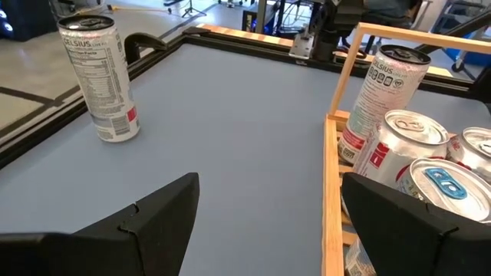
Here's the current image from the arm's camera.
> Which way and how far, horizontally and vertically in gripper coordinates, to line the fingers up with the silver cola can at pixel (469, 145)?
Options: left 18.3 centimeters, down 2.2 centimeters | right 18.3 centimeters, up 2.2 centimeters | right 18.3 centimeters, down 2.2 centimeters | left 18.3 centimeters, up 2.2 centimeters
right 18.3 centimeters, down 2.2 centimeters
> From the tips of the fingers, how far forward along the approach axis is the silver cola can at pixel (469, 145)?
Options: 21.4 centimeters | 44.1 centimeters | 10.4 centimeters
10.4 centimeters
